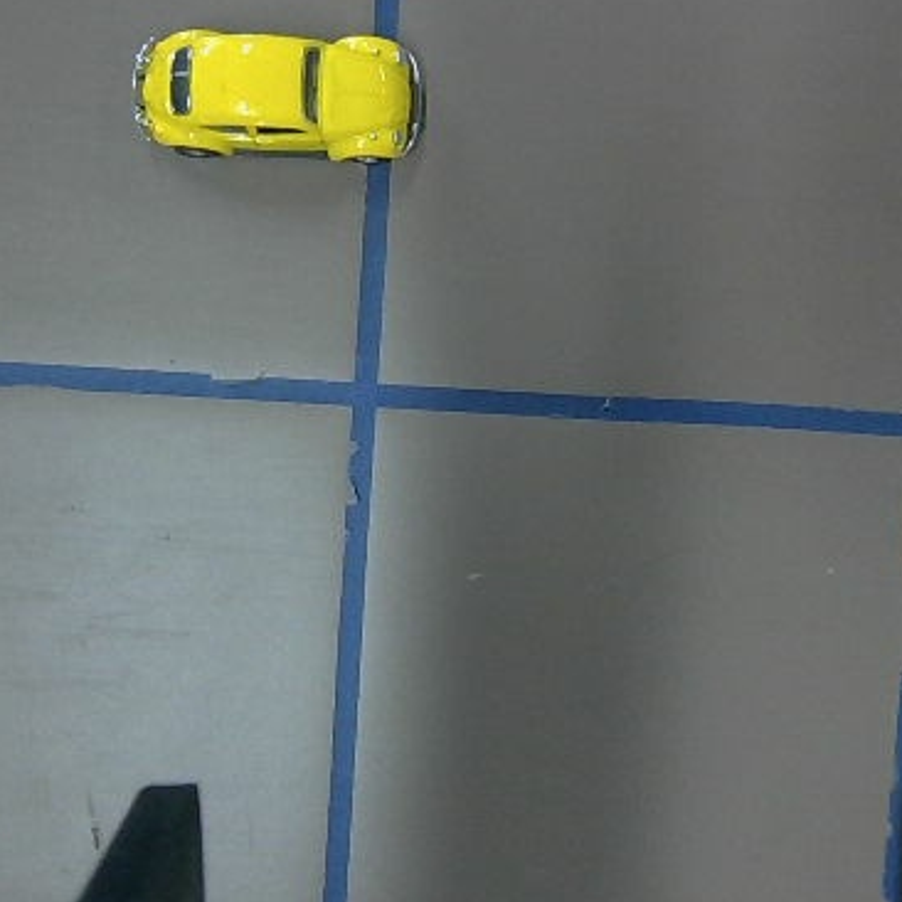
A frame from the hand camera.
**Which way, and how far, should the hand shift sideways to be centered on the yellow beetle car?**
10.6 centimeters to the left

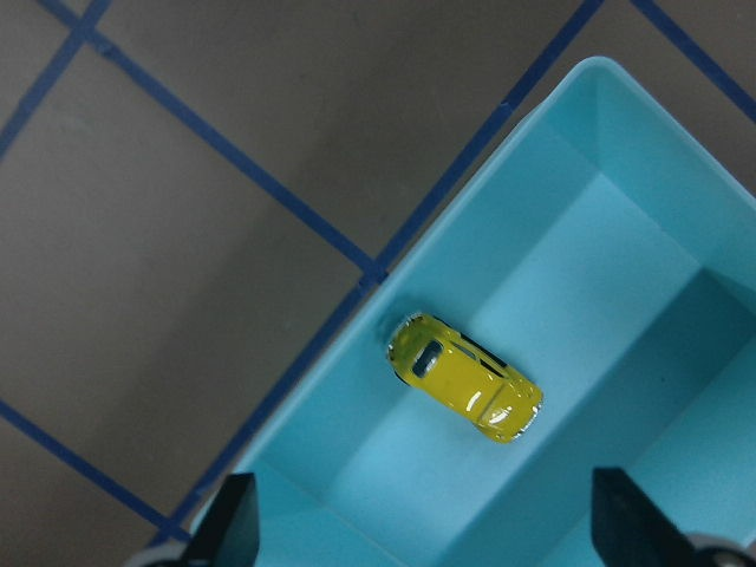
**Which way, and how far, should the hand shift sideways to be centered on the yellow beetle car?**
2.5 centimeters to the right

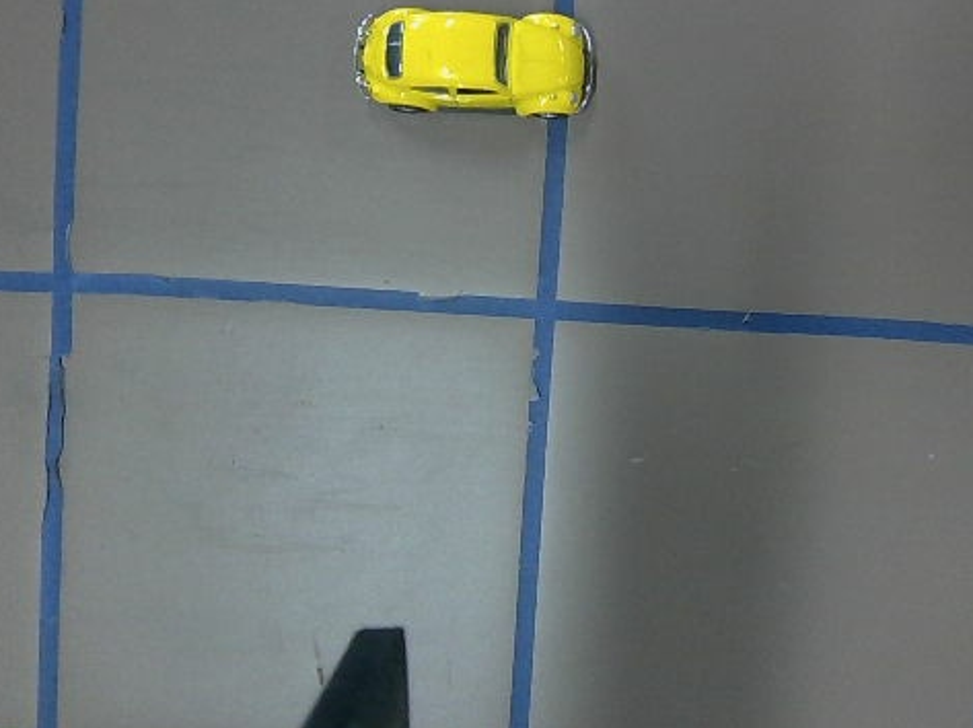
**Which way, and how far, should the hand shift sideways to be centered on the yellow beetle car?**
10.5 centimeters to the left

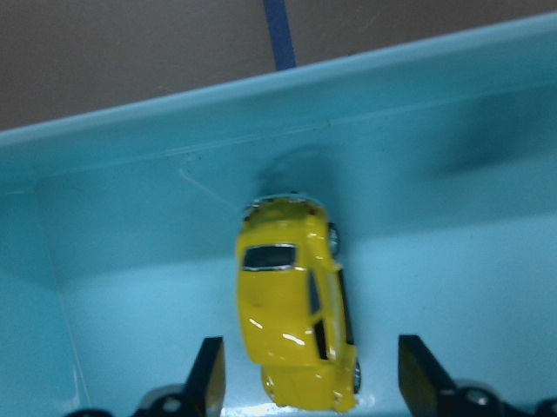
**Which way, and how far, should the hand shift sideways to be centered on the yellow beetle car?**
0.6 centimeters to the left

